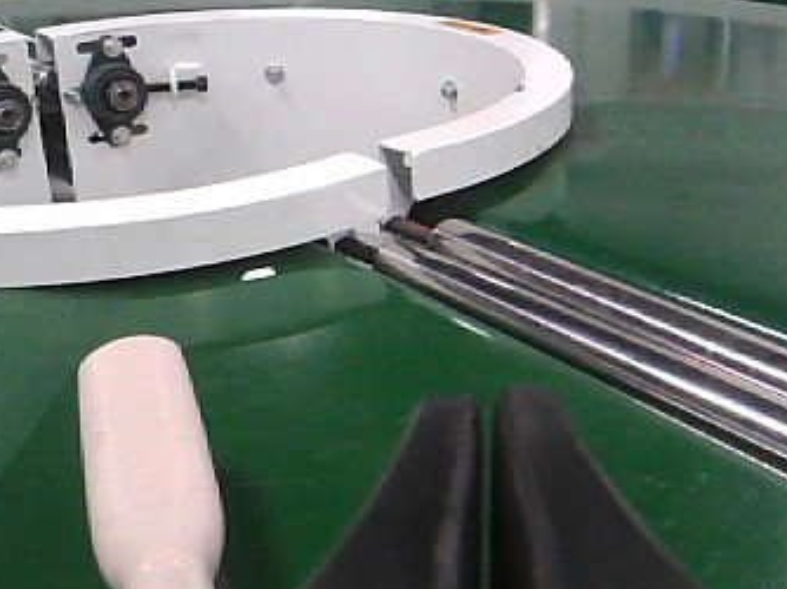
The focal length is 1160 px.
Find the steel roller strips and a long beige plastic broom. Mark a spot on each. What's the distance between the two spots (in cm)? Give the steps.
Steel roller strips: pixel (783, 392), depth ≈ 51.1 cm
Long beige plastic broom: pixel (149, 448), depth ≈ 37.1 cm
Offset in the image plane ≈ 23.8 cm
Depth offset = 51.1 − 37.1 = 14.0 cm
Straight-line distance = √(offset in the image plane² + depth offset²) = √(23.8² + 14.0²) = 27.6 cm
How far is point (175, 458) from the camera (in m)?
0.37
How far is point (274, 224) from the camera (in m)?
0.65
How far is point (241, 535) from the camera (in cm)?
42.2
